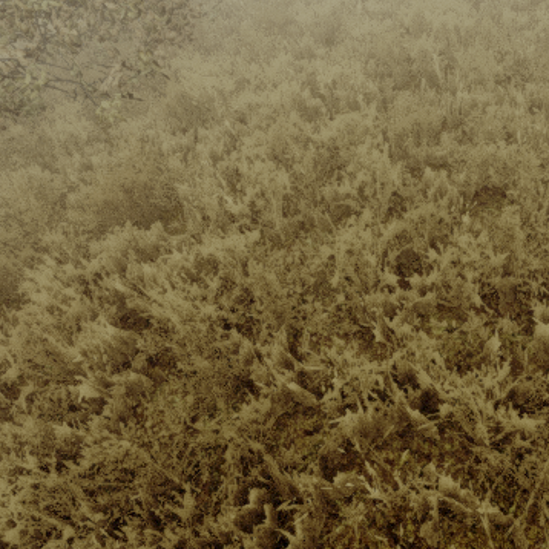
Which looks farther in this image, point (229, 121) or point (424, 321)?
point (229, 121)

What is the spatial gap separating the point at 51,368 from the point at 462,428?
3.03m

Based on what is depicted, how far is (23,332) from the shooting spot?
3.64 m

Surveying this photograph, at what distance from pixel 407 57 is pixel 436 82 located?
464mm

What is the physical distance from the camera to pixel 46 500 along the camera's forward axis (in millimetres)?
3163

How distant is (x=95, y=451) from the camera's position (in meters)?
2.98

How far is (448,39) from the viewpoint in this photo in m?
5.51

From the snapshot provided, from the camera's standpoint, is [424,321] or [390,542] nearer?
[390,542]

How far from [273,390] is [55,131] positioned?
4225 millimetres

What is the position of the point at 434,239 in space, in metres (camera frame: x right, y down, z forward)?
(1.24, -0.27, 3.65)

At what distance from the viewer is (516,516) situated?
8.59 ft

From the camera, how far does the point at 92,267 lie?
4130mm

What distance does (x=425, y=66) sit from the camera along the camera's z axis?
5232 mm

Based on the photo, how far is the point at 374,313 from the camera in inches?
136

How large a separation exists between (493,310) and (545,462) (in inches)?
44.0

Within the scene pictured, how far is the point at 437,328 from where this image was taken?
340 centimetres

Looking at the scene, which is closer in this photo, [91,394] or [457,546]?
[457,546]

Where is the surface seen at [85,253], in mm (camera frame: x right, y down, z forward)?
(-1609, -231, 4604)

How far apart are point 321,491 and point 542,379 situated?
1.40 metres

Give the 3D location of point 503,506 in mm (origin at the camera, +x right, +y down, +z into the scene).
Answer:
(1214, 1187, 2659)

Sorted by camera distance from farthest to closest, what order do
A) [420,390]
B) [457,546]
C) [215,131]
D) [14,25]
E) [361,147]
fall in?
[14,25] > [215,131] > [361,147] > [420,390] > [457,546]

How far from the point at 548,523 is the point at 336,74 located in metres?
4.48

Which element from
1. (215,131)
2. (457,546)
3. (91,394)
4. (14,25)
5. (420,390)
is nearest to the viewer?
(457,546)
